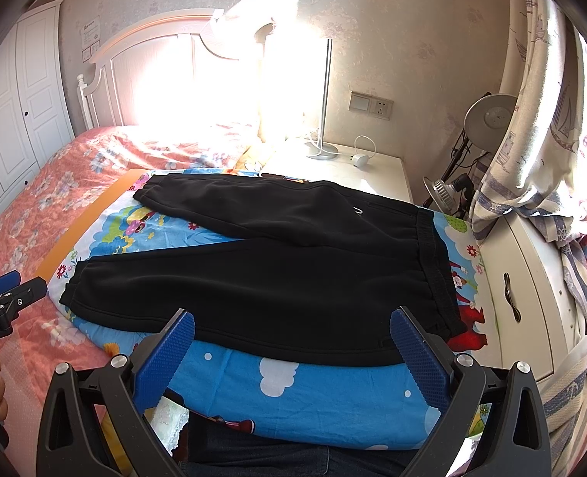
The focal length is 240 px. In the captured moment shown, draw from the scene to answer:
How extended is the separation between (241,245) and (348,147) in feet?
2.324

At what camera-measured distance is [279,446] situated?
0.245 meters

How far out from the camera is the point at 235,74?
80.6 cm

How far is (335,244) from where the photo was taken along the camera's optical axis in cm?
46.1

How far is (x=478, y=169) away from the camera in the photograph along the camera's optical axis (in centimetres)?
67.9

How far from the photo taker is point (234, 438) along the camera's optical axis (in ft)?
0.826

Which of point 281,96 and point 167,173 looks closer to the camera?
point 167,173

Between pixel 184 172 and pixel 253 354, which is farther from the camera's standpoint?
pixel 184 172

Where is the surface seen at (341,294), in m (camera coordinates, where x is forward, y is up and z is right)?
(0.396, -0.097, 0.083)

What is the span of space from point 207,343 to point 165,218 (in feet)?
1.219

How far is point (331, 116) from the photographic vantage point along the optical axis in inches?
35.01

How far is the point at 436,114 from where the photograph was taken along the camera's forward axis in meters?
0.734

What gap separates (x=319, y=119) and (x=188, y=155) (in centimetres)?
51.5

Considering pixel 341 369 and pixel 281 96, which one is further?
pixel 281 96

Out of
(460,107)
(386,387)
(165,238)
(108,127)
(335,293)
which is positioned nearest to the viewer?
(386,387)

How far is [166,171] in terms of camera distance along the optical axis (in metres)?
0.742

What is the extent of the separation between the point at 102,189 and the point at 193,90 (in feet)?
1.970

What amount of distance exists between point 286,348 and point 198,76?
3.638ft

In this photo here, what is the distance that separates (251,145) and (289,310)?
72.2 cm

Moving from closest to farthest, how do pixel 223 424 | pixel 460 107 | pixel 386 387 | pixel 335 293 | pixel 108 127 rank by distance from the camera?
pixel 223 424, pixel 386 387, pixel 335 293, pixel 460 107, pixel 108 127

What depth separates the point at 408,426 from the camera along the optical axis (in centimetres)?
25.0

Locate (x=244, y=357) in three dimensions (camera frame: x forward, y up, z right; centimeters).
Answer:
(33.5, -18.7, -7.8)

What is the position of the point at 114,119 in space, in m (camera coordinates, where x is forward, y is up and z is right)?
(1.067, 0.784, -1.157)
